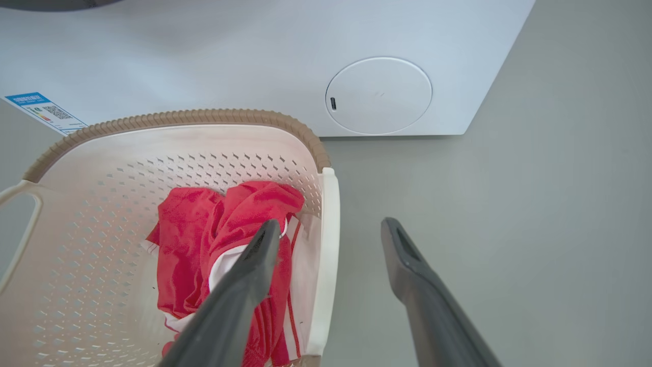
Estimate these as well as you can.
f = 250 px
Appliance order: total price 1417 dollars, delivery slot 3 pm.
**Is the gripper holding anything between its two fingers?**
No, the fingers are open with nothing gripped between them.

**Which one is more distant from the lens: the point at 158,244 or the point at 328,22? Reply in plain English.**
My answer is the point at 158,244.

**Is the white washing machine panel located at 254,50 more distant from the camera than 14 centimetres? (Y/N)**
Y.

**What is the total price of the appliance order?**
1417 dollars

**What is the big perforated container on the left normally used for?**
Carrying or storing laundry

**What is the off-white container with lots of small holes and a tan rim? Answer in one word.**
Basket

